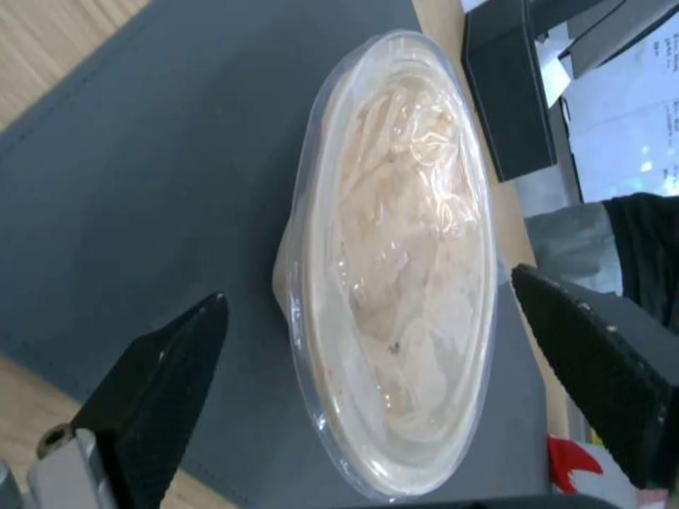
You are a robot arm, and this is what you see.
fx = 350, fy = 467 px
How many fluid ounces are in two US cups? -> There are 16 US fluid ounces in two US cups.
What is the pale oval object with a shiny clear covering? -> A plastic-sealed container
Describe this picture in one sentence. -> An oval container sealed with clear plastic, with something pale inside, sits on a dark grey mat on a light wooden surface between two black gripper fingers.
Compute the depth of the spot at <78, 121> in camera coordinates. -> 109 mm.
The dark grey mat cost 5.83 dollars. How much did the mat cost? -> 5.83 dollars
